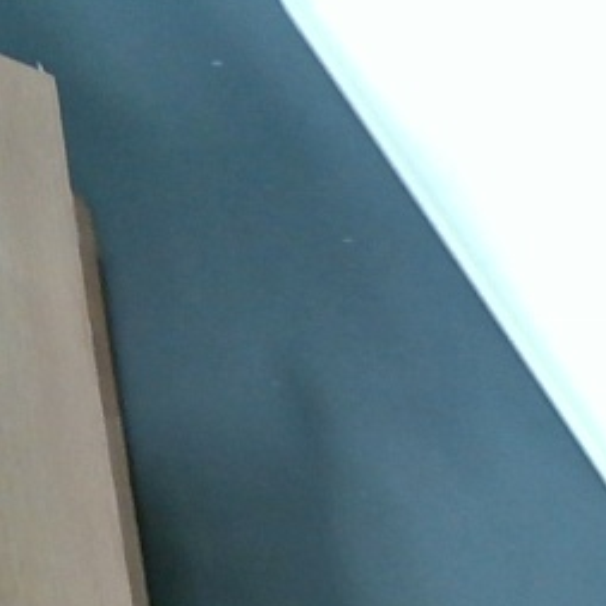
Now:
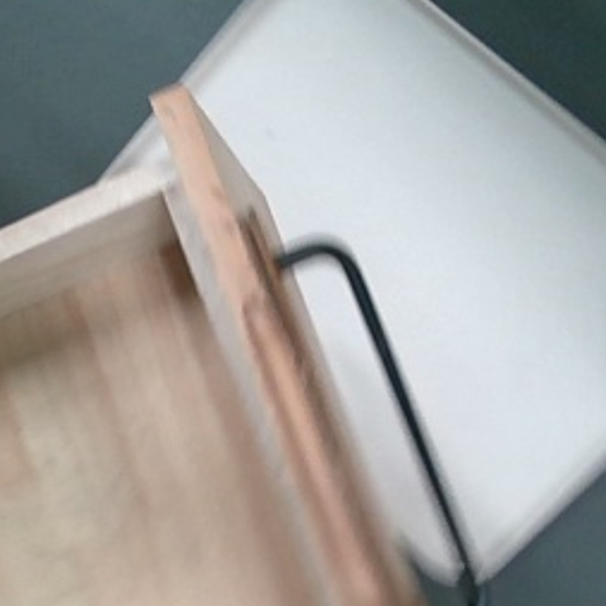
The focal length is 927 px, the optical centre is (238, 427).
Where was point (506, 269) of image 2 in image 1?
out of view
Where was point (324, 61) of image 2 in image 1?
out of view
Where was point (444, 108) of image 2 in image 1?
out of view
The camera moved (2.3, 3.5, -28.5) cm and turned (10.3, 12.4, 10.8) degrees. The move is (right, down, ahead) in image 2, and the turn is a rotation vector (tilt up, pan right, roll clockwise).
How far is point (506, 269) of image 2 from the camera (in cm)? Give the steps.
Match in image 1: out of view, so can't triangulate
Estimated depth ≈ 59.4 cm
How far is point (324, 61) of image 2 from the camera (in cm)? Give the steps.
Match in image 1: out of view, so can't triangulate
Estimated depth ≈ 62.0 cm
